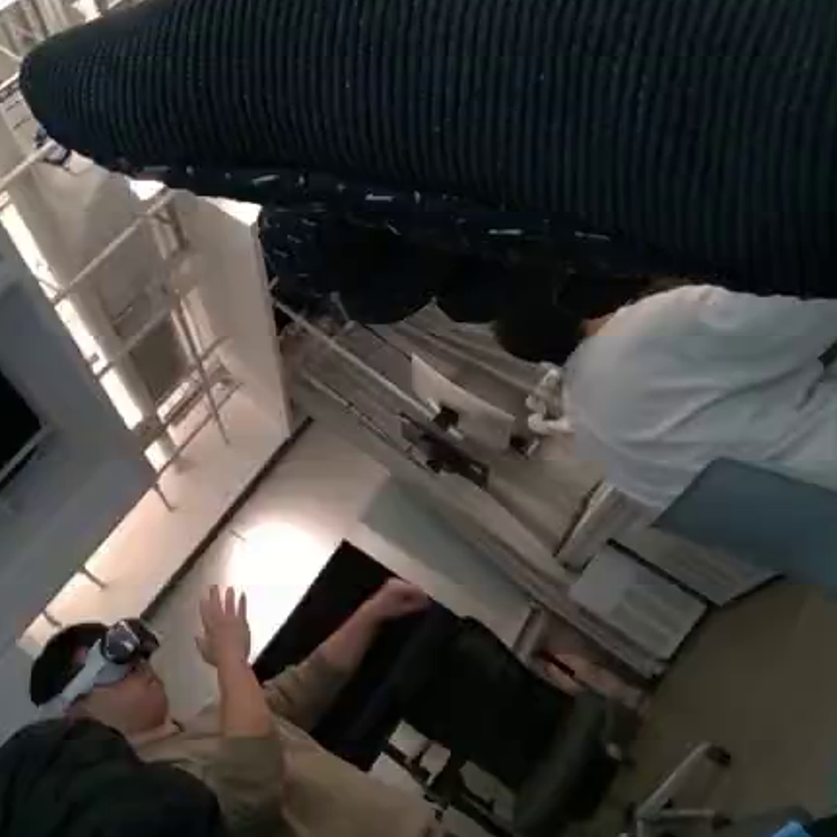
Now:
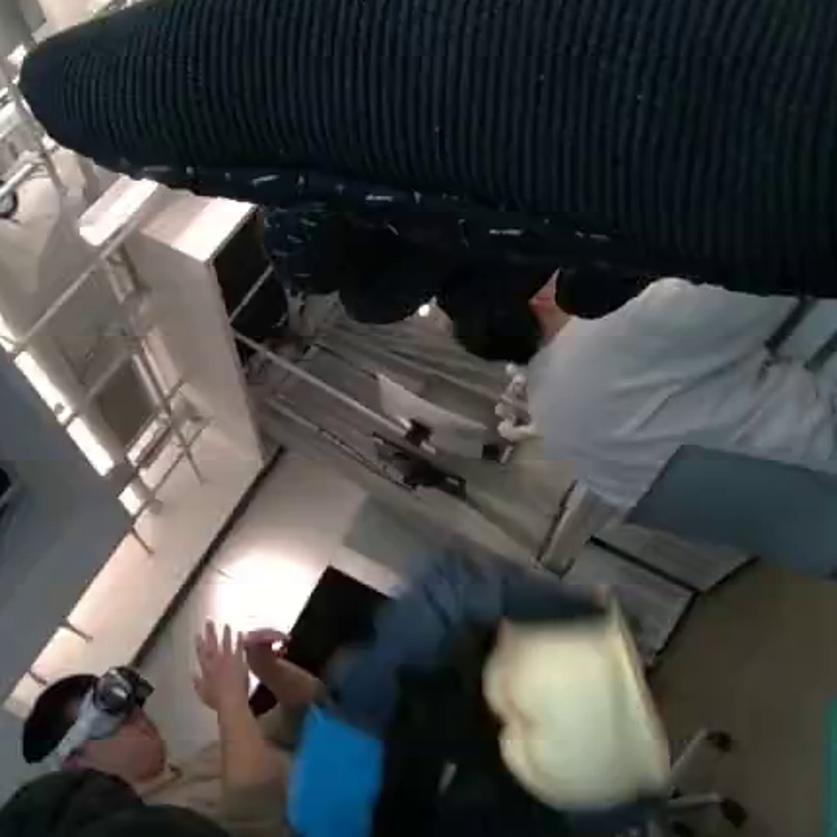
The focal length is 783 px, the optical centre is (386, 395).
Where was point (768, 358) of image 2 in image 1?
[819, 375]
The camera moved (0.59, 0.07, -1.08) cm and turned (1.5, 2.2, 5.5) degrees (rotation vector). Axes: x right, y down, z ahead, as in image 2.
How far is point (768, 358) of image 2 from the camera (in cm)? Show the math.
Match in image 1: (819, 375)
Lens distortion: small
Without the rotation = (819, 375) rotated by (-1.5, -2.2, -5.5) degrees = (777, 357)
Disparity in x = 777 - 768 = 9 px, too small to triangulate
Estimated depth ≈ 97.3 cm
